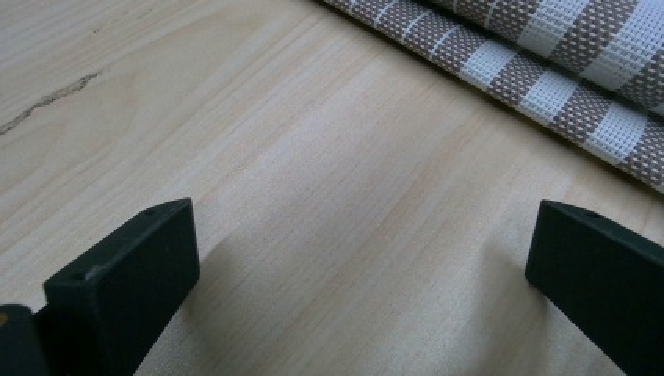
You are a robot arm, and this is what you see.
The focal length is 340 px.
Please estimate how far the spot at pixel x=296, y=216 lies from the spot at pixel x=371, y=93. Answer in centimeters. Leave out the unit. 5.6
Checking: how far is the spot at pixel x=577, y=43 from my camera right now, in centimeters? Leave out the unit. 10.4
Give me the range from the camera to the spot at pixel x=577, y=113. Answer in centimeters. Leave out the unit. 10.9
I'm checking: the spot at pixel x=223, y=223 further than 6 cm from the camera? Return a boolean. True
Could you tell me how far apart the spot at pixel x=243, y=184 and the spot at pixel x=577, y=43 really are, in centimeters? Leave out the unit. 11.3
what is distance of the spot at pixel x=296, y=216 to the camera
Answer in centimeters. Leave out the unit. 10.6
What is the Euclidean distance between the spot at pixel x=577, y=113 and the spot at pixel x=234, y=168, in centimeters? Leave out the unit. 11.3
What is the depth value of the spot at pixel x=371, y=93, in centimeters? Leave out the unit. 12.7
